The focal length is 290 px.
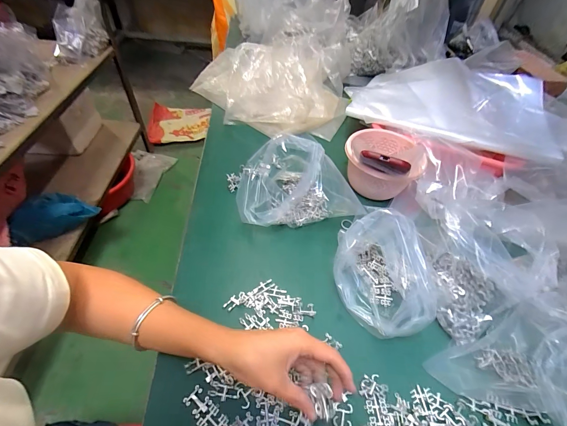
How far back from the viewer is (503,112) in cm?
60.8

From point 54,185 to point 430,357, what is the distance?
1.509 metres

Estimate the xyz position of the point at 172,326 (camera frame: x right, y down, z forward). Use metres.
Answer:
(-0.115, 0.117, 0.296)

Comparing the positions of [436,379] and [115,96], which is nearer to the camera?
[436,379]

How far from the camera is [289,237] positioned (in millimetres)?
507

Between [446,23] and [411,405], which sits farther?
[446,23]

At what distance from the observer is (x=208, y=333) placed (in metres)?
0.287

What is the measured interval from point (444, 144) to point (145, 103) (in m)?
2.176

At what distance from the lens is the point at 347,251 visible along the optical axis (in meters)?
0.429

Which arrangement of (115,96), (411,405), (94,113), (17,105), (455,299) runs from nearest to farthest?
(411,405) → (455,299) → (17,105) → (94,113) → (115,96)

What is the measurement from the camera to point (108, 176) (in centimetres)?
136.6

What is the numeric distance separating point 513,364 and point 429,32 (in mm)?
807

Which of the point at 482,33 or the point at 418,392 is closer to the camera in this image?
the point at 418,392

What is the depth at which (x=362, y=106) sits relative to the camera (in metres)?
0.613

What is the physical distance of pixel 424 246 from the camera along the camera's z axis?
50.2cm

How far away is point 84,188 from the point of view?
1.276 m

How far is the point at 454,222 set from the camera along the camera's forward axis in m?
0.375

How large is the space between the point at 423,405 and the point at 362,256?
20.8cm

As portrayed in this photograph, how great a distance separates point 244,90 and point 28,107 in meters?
0.688

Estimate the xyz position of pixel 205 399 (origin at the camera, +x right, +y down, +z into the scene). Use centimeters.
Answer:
(-9.0, 21.3, 32.7)

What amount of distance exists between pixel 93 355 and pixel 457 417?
45.98 inches

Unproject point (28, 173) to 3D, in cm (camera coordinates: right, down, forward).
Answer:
(-117.1, -18.0, 133.4)

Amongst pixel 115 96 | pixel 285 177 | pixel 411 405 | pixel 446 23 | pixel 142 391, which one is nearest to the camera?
pixel 411 405
